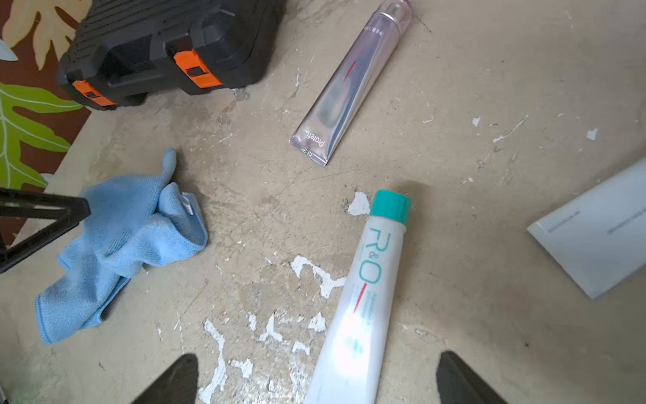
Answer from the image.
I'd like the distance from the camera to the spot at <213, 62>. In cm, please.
Approximately 31.2 cm.
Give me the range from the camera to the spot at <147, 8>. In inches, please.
14.6 in.
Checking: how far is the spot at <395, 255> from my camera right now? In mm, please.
The camera is 196 mm from the spot at <395, 255>.
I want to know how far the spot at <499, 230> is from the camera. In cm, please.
It's about 19.7 cm away.
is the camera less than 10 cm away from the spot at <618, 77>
nope
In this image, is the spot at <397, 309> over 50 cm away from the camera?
nope
